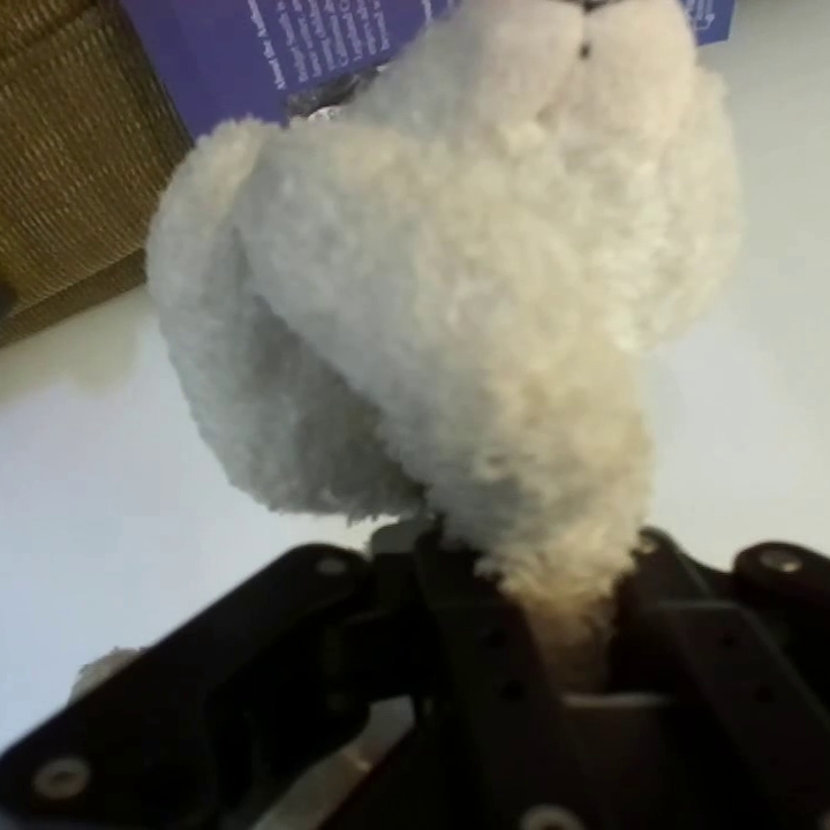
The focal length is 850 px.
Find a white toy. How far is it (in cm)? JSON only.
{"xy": [431, 257], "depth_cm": 10.5}
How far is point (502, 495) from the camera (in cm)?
11.2
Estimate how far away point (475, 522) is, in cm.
11.8
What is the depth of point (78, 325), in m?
0.50
